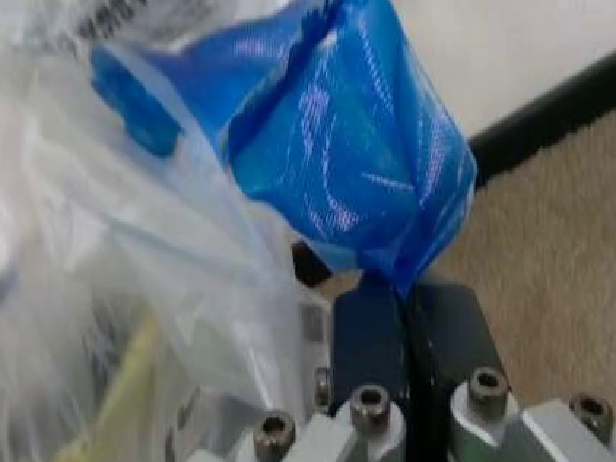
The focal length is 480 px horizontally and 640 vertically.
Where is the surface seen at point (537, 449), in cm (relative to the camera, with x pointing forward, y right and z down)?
(7.2, 3.7, 2.7)

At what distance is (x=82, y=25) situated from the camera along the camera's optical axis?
13.93 inches

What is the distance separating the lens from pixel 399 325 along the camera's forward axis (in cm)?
10.9

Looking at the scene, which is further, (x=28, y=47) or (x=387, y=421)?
(x=28, y=47)

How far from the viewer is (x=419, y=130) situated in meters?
0.12

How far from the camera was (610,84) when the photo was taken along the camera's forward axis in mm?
461

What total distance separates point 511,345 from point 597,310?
0.242ft

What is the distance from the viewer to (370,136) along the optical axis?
11.5cm

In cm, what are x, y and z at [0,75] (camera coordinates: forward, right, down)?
(35.7, -21.8, -8.2)

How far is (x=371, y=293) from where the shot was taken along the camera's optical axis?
0.386 ft

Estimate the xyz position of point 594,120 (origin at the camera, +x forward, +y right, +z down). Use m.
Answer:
(0.478, 0.301, -0.087)

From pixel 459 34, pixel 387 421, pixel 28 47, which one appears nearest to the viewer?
pixel 387 421

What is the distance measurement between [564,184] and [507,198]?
0.182 feet

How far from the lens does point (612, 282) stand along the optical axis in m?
0.39

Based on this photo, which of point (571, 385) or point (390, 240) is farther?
point (571, 385)

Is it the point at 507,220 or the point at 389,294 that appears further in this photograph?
the point at 507,220

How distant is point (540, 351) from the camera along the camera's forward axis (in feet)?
1.27

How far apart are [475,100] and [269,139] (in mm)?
395

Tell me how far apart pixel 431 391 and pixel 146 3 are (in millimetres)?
337

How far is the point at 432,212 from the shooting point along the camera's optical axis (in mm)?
118

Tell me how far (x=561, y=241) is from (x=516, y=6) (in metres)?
0.17

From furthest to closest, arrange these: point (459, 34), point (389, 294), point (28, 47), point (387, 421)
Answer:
point (459, 34)
point (28, 47)
point (389, 294)
point (387, 421)

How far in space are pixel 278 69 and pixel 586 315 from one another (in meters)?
0.37
